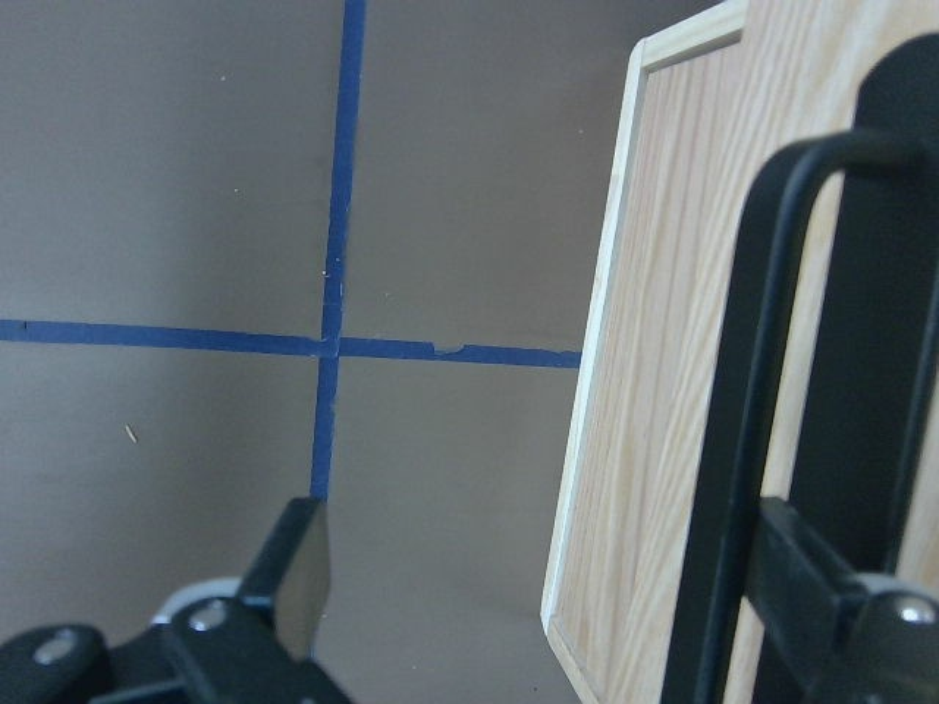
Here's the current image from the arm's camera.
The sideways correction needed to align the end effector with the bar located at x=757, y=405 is 0.043 m right.
